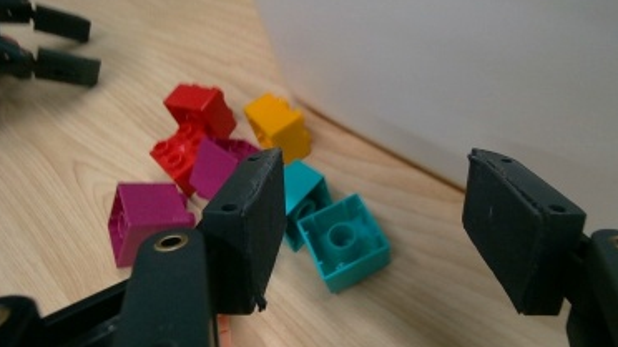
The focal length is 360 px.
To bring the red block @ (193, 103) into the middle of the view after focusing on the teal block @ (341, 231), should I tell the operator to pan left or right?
Left.
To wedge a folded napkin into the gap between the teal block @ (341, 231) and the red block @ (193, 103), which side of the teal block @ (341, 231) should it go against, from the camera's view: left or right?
Left.
